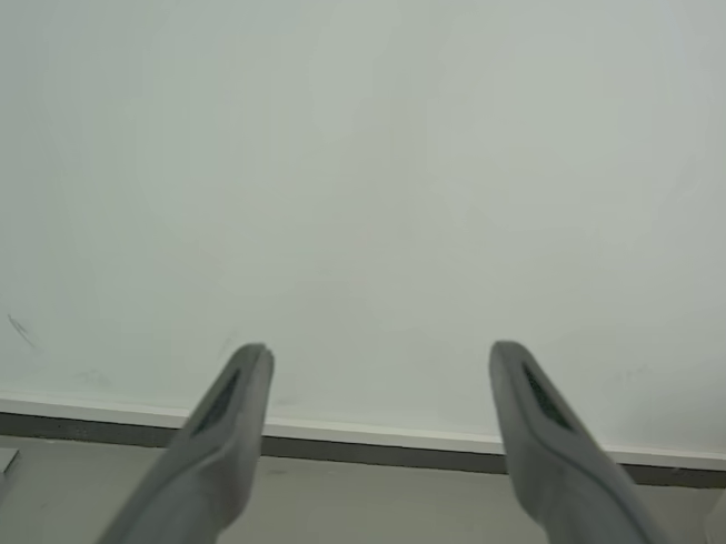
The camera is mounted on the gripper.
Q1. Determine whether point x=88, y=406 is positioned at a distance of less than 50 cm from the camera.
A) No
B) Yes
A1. A)

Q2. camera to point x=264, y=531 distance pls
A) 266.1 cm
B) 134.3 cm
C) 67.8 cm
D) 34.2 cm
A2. C)

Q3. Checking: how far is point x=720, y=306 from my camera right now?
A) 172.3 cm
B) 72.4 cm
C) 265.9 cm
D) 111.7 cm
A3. B)

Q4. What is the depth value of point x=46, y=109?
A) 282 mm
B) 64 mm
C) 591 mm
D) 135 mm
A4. C)

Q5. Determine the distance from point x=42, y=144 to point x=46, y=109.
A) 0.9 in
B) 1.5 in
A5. B)

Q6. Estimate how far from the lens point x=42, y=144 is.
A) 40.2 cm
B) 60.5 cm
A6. B)

